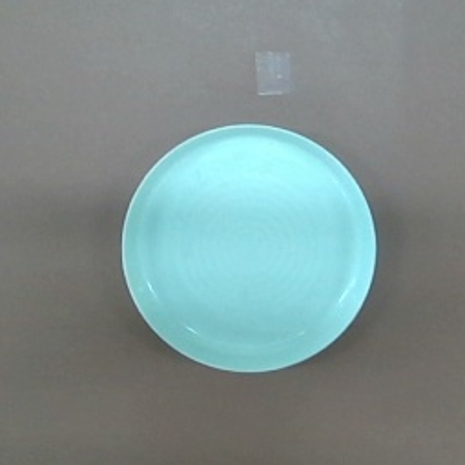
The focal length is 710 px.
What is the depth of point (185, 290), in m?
0.533
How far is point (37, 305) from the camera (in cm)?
53.6
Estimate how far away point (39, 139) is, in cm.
51.3
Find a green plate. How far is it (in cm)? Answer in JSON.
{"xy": [248, 247], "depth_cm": 52.7}
